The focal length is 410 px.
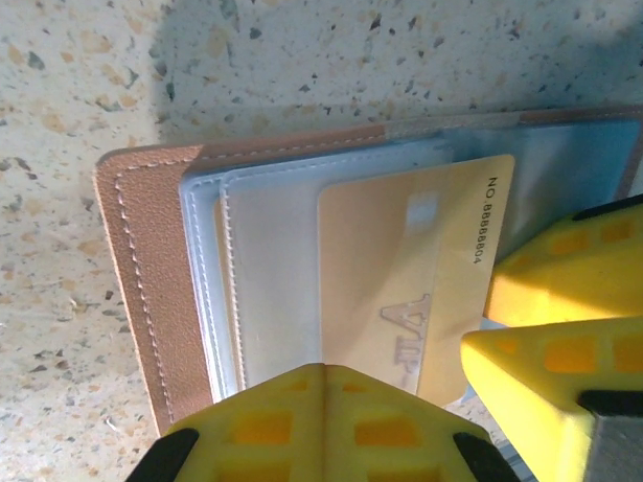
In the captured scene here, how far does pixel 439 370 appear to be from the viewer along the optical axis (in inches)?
4.94

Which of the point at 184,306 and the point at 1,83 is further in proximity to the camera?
the point at 184,306

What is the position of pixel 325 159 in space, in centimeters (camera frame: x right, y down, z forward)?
(0.1, -1.7, 8.3)

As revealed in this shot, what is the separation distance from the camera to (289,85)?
0.271 ft

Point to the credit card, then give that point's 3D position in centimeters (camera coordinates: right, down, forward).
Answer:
[403,280], at (2.1, 1.0, 10.3)

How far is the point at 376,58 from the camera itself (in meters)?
0.088

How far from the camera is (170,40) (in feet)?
0.233

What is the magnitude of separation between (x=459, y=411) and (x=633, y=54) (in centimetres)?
13.8

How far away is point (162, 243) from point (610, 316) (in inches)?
4.44

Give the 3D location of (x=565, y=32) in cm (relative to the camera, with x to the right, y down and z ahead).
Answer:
(6.4, -5.4, 10.5)

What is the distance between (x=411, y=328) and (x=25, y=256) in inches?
3.59

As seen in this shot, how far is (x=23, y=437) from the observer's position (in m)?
0.092

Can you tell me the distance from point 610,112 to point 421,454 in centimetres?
12.0

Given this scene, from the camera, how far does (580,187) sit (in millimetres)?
124

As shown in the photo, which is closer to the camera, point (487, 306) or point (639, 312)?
point (639, 312)

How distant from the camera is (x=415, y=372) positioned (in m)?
0.121

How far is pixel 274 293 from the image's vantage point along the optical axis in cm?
9.0

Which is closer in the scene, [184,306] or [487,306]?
[184,306]
